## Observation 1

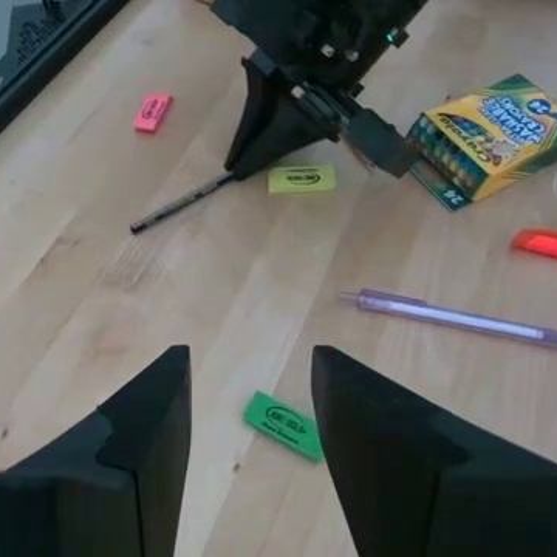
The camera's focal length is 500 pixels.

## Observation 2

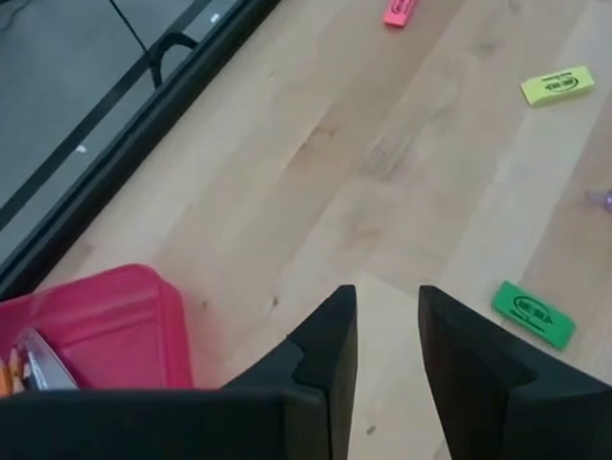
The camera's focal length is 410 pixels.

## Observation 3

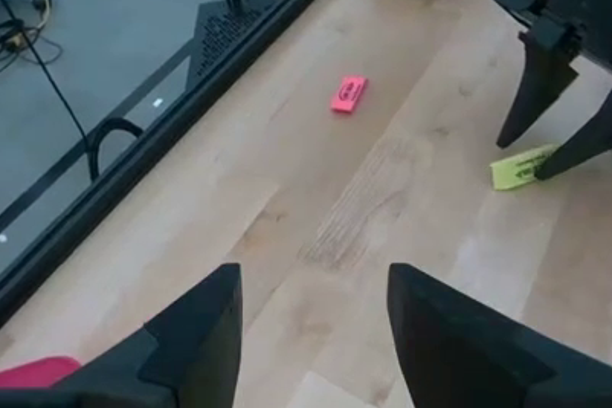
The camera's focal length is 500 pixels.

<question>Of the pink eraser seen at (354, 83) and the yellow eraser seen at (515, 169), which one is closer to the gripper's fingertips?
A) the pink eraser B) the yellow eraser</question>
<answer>B</answer>
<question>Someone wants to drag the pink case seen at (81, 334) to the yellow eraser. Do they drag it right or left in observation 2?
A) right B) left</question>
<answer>A</answer>
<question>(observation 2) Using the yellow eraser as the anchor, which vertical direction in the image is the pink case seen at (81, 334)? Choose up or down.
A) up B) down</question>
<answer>B</answer>
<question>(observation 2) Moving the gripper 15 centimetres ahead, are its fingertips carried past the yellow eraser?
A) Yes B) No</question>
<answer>B</answer>
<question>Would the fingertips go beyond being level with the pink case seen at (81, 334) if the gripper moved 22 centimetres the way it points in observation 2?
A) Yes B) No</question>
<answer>A</answer>
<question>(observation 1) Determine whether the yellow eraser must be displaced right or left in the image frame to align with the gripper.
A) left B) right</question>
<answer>A</answer>
